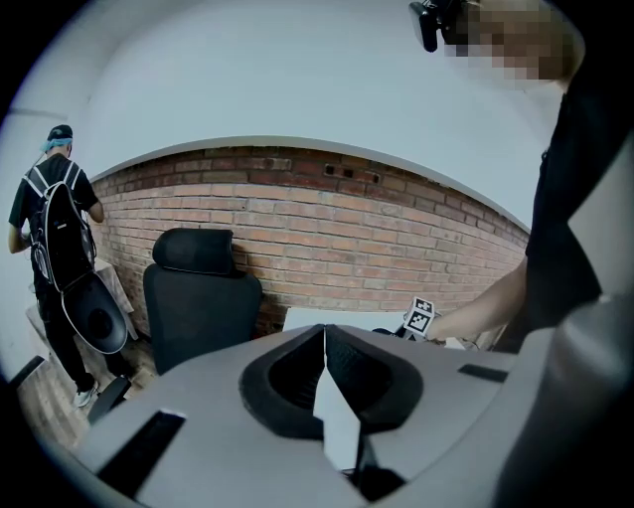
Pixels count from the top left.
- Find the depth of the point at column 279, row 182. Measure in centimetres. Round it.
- It's 56 cm away.
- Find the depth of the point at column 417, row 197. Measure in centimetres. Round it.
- Its depth is about 58 cm.
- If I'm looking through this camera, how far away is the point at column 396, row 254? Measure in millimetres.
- The camera is 655 mm from the point at column 396, row 254.
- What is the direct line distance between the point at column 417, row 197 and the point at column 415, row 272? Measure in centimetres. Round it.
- My estimate is 37 cm.
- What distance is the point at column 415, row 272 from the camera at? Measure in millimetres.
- The depth is 684 mm.
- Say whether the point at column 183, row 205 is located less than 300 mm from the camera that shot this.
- No.
